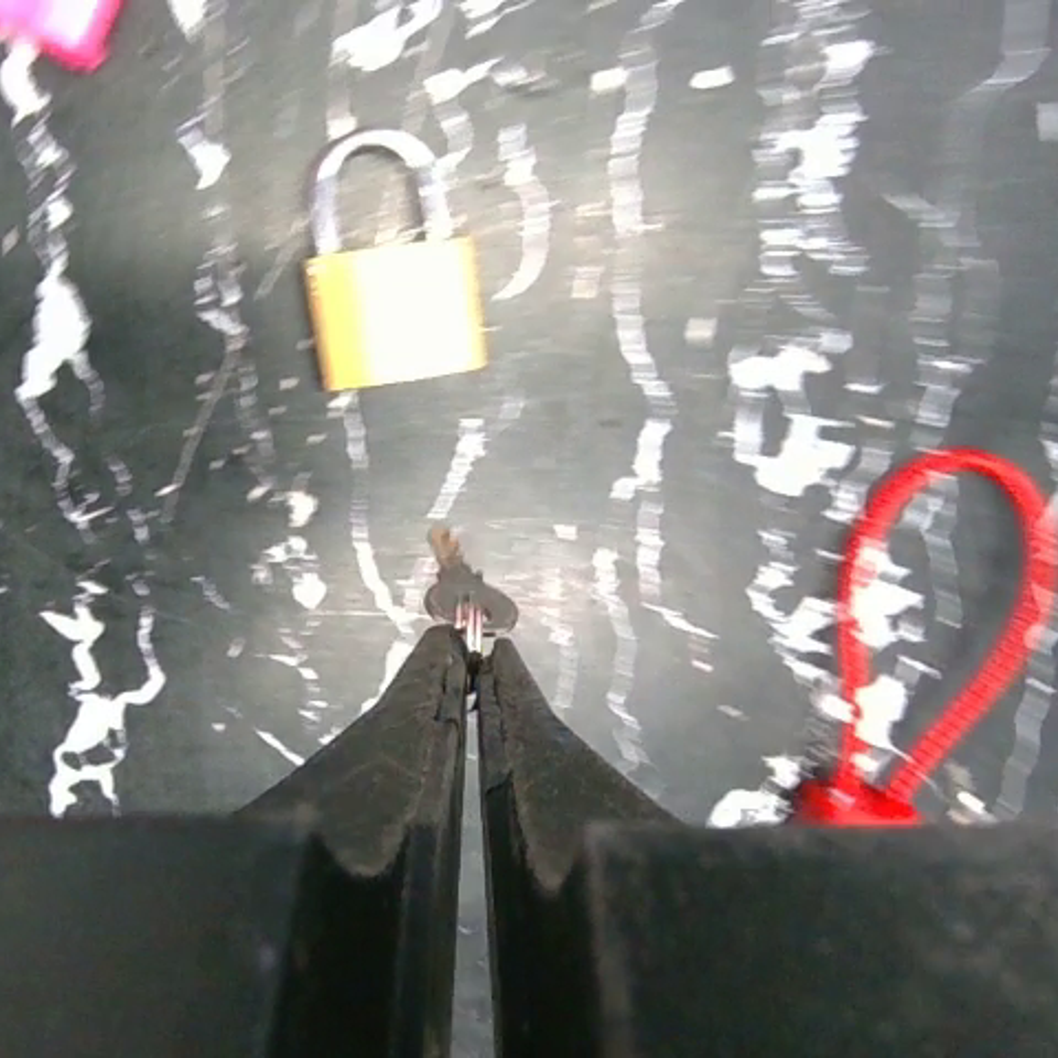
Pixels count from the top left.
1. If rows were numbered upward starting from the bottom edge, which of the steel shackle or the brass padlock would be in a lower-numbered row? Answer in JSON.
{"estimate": "the brass padlock"}
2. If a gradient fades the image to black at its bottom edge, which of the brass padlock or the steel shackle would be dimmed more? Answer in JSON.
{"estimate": "the brass padlock"}
